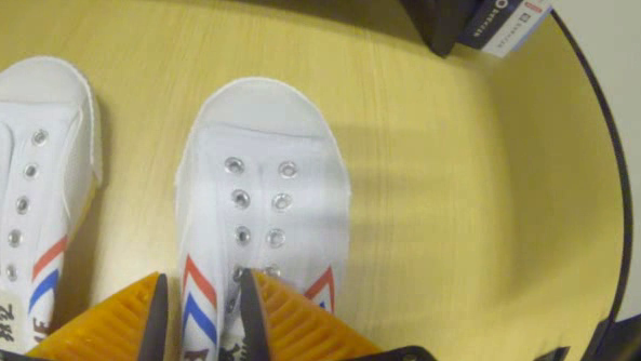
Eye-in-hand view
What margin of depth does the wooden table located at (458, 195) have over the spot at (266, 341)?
about 5.4 inches
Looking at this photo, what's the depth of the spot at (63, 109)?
about 4.8 inches
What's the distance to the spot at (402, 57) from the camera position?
about 10.6 inches
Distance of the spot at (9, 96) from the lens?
about 4.4 inches
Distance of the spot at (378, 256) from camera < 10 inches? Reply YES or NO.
YES
